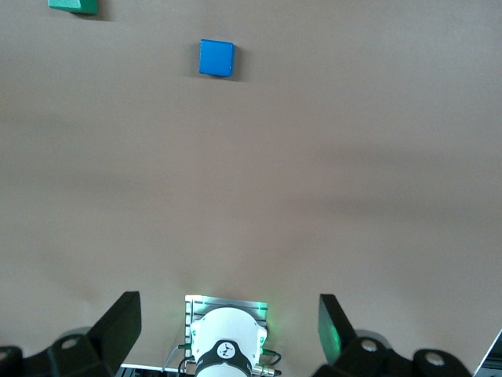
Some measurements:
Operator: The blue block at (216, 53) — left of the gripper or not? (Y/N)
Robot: Y
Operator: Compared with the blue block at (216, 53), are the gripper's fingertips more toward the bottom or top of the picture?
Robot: The gripper's fingertips are nearer the bottom of the picture than the blue block at (216, 53).
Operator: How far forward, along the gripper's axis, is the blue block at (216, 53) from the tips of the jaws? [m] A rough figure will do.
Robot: I'd say 0.34 meters.
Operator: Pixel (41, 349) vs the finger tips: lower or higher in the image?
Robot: Pixel (41, 349) is lower in the image.
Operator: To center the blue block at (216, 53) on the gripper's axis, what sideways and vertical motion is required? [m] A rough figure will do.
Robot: Move the gripper 0.04 meters left and 0.23 meters up.
